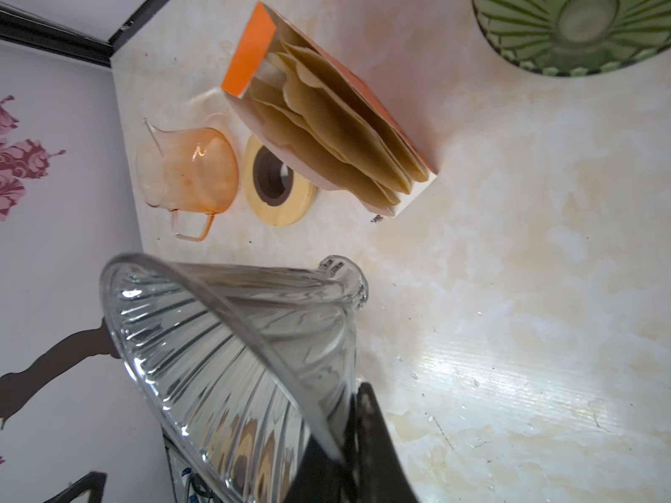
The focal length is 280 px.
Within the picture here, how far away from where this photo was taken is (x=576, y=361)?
0.188m

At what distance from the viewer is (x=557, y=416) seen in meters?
0.202

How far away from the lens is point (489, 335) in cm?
21.9

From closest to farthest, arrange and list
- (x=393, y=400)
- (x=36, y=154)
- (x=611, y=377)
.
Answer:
(x=611, y=377), (x=393, y=400), (x=36, y=154)

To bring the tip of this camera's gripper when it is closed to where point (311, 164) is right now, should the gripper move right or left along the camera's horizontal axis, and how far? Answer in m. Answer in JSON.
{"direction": "left", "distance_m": 0.019}

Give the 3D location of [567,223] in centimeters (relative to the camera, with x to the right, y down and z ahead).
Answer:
(15.2, -1.7, 17.6)

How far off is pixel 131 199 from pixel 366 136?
0.626 metres

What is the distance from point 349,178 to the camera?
0.668 feet

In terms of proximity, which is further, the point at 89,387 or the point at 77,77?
the point at 89,387

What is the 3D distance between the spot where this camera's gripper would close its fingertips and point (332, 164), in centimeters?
14.5

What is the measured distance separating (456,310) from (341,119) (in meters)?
0.167

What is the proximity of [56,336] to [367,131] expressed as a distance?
68.1 cm

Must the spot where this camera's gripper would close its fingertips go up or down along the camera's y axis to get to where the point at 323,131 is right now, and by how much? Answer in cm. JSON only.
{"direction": "up", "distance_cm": 11.9}

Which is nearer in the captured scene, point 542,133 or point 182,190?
point 542,133

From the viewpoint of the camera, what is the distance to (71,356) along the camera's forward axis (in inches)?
22.31

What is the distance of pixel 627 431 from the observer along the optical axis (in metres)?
0.179

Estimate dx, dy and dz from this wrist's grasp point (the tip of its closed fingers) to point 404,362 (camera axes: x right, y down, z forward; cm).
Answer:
(6.3, 5.2, 17.4)

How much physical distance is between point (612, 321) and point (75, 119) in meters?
0.807

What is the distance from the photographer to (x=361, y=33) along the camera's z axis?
234mm

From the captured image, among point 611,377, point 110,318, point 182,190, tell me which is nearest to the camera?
point 110,318

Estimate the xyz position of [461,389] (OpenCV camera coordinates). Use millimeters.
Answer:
(108, 110, 241)

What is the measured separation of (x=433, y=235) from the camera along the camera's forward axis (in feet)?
0.755

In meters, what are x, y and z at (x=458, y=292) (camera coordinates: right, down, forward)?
(0.100, 0.031, 0.227)

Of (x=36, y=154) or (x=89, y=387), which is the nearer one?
(x=36, y=154)

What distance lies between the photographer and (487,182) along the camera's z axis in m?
0.199

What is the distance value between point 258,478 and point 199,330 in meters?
0.062

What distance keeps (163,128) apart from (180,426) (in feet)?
1.518
